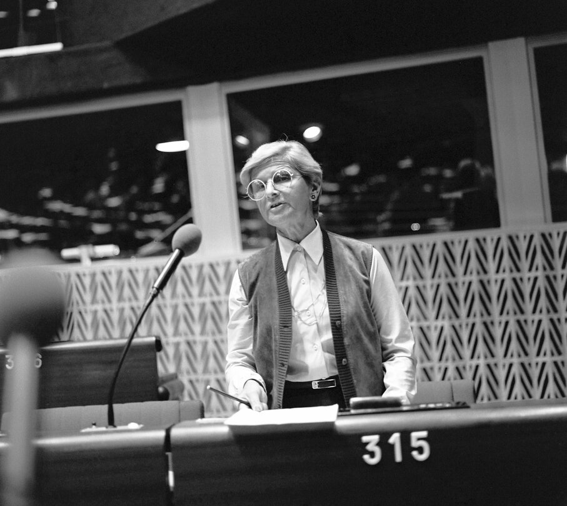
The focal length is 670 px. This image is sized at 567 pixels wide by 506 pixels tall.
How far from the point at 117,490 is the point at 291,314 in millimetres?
935

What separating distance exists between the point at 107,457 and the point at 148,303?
962 millimetres

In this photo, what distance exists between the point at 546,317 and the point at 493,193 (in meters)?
0.88

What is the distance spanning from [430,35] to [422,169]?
870mm

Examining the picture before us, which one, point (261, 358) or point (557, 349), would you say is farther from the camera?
point (557, 349)

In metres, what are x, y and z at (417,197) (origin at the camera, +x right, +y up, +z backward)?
(0.91, 0.37, -4.54)

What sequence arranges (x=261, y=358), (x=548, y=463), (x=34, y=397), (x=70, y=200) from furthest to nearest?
(x=70, y=200), (x=261, y=358), (x=548, y=463), (x=34, y=397)

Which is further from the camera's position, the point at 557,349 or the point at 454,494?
the point at 557,349

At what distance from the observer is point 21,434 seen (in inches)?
28.3

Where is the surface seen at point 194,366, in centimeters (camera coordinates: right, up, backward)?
(-61, -78, -461)

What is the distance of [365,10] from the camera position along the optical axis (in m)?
4.28

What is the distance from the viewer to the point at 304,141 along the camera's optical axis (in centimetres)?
475

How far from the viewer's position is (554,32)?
4.38 metres

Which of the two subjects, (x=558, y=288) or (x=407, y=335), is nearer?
(x=407, y=335)

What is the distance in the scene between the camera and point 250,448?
4.27 ft

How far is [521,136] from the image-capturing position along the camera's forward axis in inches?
174

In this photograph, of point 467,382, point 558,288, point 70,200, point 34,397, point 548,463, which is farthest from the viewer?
point 70,200

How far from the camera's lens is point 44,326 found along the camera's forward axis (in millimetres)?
790

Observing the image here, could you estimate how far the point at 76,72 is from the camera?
4.82 metres

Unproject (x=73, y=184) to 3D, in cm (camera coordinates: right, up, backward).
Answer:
(-160, 52, -510)

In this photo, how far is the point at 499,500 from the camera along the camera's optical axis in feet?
4.04

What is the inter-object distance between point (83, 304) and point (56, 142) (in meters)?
1.29

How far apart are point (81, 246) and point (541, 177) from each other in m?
3.30
